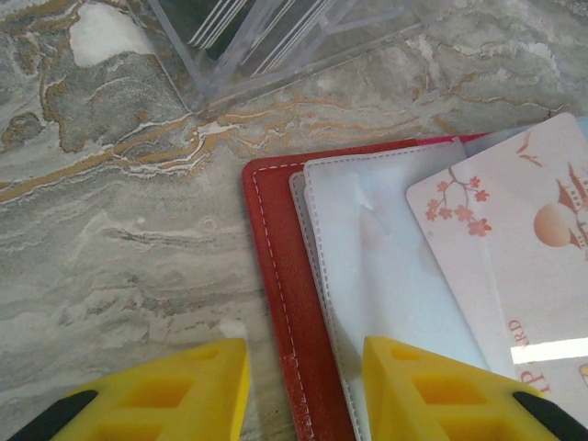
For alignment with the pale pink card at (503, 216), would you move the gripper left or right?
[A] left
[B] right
[B]
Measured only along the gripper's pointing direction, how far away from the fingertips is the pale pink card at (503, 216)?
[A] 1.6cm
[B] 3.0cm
[B]
